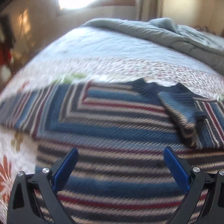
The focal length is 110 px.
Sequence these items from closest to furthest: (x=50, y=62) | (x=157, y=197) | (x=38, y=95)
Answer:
(x=157, y=197) < (x=38, y=95) < (x=50, y=62)

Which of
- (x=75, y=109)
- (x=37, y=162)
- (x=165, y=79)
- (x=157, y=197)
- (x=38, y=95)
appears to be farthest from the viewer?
(x=165, y=79)

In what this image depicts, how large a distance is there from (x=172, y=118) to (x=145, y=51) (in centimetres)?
44.4

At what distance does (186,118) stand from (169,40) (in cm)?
65.2

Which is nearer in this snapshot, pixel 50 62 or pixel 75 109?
pixel 75 109

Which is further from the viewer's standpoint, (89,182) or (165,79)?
(165,79)

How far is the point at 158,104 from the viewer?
0.225m

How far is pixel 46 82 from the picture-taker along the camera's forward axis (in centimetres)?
31.7

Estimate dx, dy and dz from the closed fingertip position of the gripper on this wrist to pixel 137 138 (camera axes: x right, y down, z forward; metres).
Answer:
(0.033, 0.004, 0.049)

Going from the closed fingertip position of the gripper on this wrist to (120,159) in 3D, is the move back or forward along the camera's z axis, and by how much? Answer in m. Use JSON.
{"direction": "forward", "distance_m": 0.028}

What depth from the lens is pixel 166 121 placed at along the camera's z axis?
19.4cm

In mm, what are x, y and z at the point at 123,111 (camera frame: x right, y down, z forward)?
(23, -1, 216)

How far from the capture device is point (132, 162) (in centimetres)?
15.1

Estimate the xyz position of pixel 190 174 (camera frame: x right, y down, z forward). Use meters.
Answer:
(0.060, 0.048, 0.055)

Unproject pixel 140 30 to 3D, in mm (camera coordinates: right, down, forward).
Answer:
(199, -620, 599)

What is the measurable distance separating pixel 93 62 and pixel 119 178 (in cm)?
41.2

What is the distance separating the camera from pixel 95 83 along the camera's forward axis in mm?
276

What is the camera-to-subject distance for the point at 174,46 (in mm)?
515

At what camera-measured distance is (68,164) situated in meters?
0.087

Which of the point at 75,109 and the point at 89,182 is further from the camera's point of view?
the point at 75,109

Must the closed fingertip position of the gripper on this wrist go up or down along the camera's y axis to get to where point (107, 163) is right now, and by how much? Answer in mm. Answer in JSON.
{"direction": "down", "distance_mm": 40}

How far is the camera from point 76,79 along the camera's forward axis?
12.53 inches

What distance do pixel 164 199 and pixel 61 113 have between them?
25.6cm

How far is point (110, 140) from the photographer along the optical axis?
178 millimetres

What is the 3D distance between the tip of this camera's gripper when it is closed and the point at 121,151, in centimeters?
4.3

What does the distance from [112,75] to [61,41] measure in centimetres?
75.0
